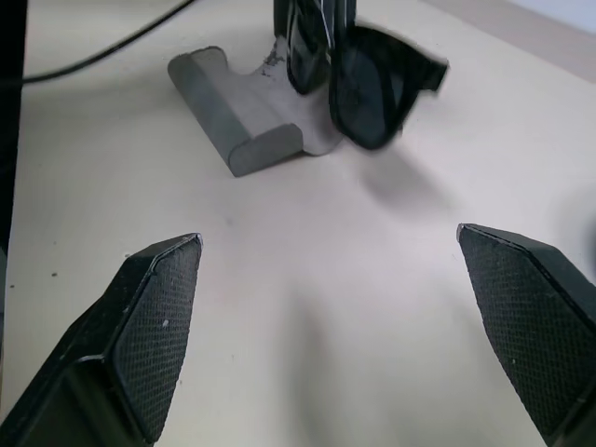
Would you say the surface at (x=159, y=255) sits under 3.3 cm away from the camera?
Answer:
No.
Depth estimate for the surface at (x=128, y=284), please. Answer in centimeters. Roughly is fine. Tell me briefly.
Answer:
The estimated depth of the surface at (x=128, y=284) from the camera is 7 cm.
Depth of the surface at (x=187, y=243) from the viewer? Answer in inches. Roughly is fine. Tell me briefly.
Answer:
Relative to the camera, the surface at (x=187, y=243) sits at a depth of 4 in.
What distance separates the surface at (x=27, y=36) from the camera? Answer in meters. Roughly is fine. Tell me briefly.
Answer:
Seen from the camera, the surface at (x=27, y=36) lies at a depth of 0.39 m.
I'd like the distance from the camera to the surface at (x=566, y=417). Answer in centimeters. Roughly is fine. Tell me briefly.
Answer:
The surface at (x=566, y=417) has a depth from the camera of 6 cm.
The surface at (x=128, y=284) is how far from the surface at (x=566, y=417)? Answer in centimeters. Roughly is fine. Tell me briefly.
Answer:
Going straight from the surface at (x=566, y=417) to the surface at (x=128, y=284) covers 8 cm.
